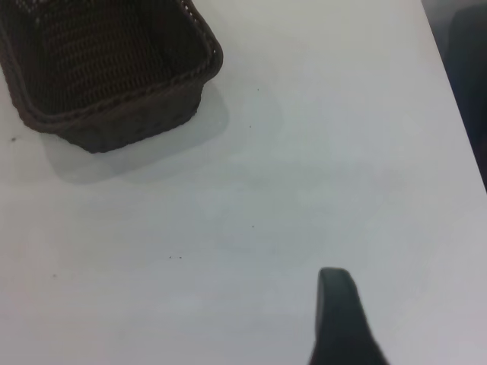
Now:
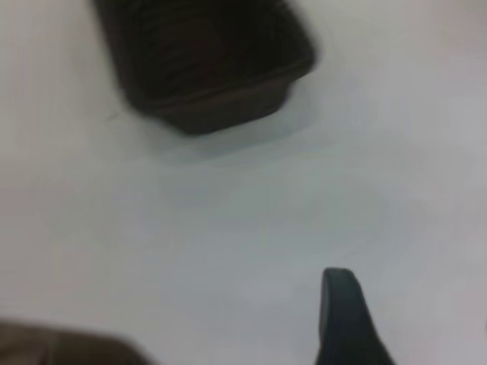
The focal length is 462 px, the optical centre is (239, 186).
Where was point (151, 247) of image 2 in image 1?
[62, 272]
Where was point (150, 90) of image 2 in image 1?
[48, 106]
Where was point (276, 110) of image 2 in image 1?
[187, 120]
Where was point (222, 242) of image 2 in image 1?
[140, 258]
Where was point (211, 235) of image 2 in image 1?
[128, 252]
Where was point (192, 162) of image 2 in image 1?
[103, 178]
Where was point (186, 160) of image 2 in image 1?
[97, 177]
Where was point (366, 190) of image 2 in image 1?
[281, 190]
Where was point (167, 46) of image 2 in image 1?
[69, 62]
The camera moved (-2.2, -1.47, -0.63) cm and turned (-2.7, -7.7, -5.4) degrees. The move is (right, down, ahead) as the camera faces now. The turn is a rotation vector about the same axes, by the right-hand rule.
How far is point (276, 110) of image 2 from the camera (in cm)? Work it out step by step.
In image 1: (187, 120)
Lens distortion: small
Corrected for the turn = (187, 120) rotated by (2.7, 7.7, 5.4) degrees = (257, 96)
Disparity in x = 257 - 276 = -19 px
Pixels from centre = 257 - 239 = 18 px
Depth = (focal length · move right - pixels from centre · move ahead) / disparity = (462 · (-2.2) - 18 · (-0.63)) / (-19) = (-1016.4 - (-11.34)) / (-19) = -1005.06 / (-19) = 52.9 cm
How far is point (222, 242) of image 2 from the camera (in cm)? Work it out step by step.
In image 1: (140, 258)
Lens distortion: small
Corrected for the turn = (140, 258) rotated by (2.7, 7.7, 5.4) degrees = (199, 228)
Disparity in x = 199 - 222 = -23 px
Pixels from centre = 199 - 239 = -40 px
Depth = (focal length · move right - pixels from centre · move ahead) / disparity = (462 · (-2.2) - (-40) · (-0.63)) / (-23) = (-1016.4 - 25.2) / (-23) = -1041.6 / (-23) = 45.3 cm
